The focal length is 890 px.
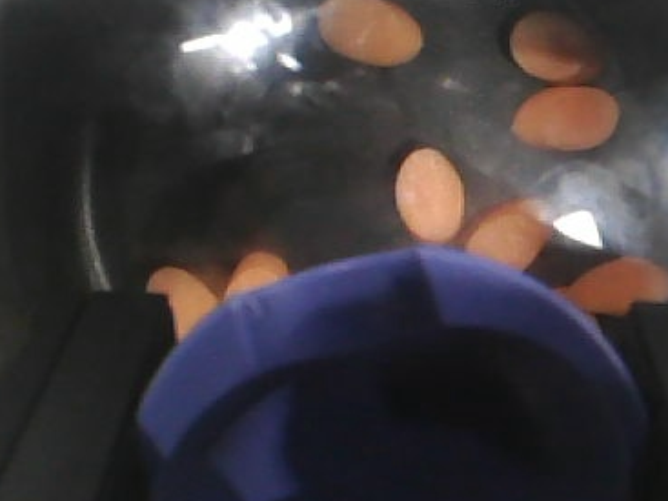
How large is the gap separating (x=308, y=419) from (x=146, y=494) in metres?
0.018

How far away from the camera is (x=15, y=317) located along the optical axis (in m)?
0.200

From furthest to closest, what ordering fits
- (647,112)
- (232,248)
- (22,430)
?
(232,248), (647,112), (22,430)

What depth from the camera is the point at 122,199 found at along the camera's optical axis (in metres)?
0.233

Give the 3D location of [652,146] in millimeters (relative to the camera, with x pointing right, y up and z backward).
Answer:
(80, 26, -218)

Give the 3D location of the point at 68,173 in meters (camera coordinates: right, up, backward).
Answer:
(-0.063, 0.018, -0.216)

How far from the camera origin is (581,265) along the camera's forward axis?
0.232m

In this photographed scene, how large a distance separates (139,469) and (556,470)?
0.141 ft

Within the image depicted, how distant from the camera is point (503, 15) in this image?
0.215 m

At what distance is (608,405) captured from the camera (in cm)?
9.3

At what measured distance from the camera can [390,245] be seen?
236mm

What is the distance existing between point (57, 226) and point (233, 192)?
0.044 meters

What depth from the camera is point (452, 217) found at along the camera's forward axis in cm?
23.2

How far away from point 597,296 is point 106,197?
5.08 inches

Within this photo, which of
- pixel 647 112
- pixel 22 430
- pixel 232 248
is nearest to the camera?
pixel 22 430

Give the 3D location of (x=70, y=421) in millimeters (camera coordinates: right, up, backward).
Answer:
(-25, -16, -90)

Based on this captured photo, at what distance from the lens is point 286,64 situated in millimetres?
221

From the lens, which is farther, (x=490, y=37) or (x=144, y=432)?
(x=490, y=37)

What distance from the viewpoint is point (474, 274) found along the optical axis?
9.1 cm

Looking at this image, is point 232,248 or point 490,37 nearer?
point 490,37

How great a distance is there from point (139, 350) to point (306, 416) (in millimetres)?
20

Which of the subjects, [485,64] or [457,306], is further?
[485,64]

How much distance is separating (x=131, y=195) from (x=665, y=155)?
13.6 centimetres
